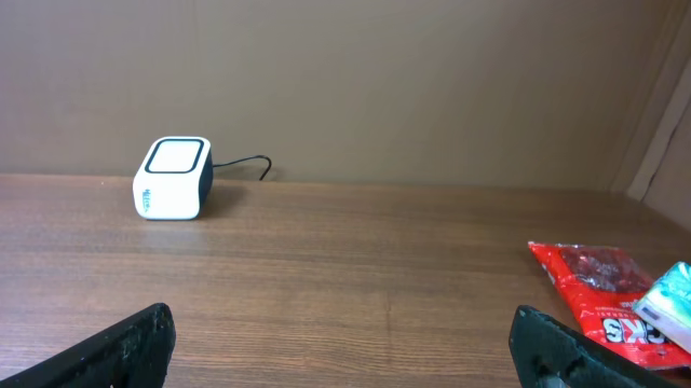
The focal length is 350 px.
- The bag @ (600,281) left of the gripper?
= no
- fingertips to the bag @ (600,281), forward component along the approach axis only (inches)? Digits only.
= 8.7
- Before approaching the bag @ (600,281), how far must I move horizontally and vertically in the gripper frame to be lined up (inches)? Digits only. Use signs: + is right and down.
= [10.6, 6.4]
